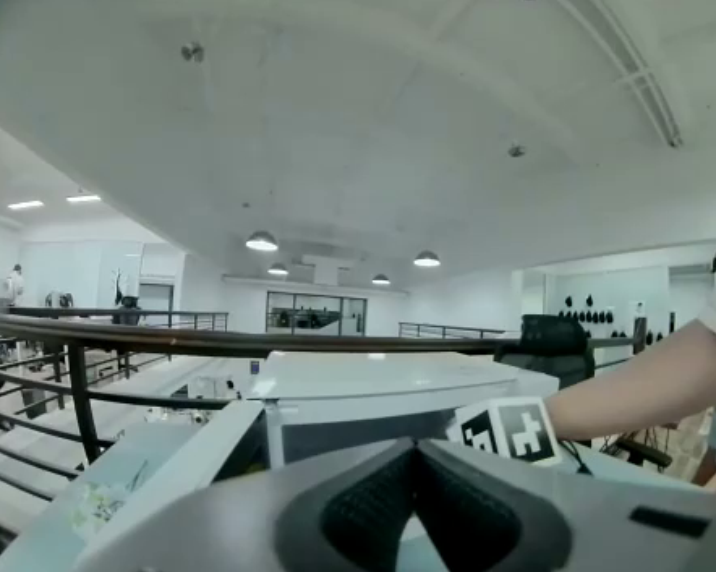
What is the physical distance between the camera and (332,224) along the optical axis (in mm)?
5865

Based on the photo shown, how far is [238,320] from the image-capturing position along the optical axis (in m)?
6.70

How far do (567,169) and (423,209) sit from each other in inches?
110.30

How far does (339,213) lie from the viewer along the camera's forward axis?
17.655 ft

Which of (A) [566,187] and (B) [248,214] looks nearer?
(A) [566,187]

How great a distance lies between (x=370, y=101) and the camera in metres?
2.63

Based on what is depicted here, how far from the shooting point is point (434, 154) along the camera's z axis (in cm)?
335.5

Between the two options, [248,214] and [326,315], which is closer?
[248,214]

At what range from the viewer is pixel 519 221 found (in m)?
3.70

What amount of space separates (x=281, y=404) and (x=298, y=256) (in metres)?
6.64

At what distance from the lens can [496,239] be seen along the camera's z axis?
420.3 cm

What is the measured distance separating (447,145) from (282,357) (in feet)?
12.01

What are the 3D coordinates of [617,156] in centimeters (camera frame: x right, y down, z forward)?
(337.9, -200.8, 202.0)

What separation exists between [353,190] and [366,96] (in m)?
2.01

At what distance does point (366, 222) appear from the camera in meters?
5.66

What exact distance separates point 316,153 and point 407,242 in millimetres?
3406

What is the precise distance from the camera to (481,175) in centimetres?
357.8

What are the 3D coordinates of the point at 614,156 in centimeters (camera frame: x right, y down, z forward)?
(336.3, -201.9, 206.5)

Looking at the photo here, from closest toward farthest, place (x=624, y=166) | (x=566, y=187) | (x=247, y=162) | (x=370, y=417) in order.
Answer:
1. (x=370, y=417)
2. (x=624, y=166)
3. (x=566, y=187)
4. (x=247, y=162)

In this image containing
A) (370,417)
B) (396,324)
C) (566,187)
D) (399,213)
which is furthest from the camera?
(396,324)

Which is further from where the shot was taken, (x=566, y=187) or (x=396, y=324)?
(x=396, y=324)

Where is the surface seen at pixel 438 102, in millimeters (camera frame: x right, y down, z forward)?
(806, -2173, 2453)

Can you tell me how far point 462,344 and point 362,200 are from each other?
14.581 feet
